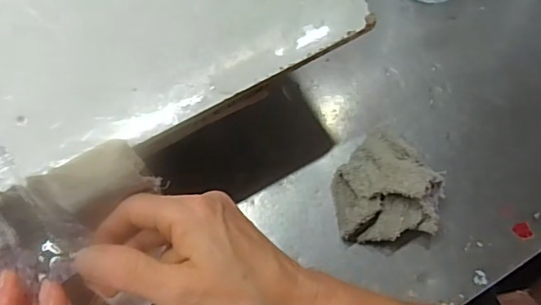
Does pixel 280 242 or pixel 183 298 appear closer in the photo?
pixel 183 298

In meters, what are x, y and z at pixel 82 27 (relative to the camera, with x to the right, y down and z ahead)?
(-0.124, -0.083, 0.340)

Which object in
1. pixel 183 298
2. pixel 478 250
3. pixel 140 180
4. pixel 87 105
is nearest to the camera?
pixel 183 298

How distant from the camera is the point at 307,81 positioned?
0.466 meters

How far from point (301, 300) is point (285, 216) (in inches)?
6.56

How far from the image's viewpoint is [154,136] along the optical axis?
319mm

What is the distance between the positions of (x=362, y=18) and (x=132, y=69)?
0.158 meters

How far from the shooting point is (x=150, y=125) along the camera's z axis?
0.321 m

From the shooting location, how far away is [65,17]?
0.342 meters

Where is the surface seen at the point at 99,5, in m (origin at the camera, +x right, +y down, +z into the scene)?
(-0.115, -0.099, 0.344)

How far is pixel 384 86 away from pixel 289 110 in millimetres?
89

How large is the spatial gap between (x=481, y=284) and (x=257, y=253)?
23.4 cm

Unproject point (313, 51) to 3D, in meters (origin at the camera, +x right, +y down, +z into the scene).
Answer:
(0.029, -0.068, 0.343)

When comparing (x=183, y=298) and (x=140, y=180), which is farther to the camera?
(x=140, y=180)

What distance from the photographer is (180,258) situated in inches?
10.35

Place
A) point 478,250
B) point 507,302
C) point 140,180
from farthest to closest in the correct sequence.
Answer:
point 507,302, point 478,250, point 140,180

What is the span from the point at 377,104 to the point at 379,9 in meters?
0.101

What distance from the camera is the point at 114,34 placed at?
339mm

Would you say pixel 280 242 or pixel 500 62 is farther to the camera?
pixel 500 62

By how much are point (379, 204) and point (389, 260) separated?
48 millimetres

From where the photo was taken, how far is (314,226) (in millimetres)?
422

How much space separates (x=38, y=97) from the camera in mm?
323

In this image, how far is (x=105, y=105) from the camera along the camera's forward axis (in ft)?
1.069
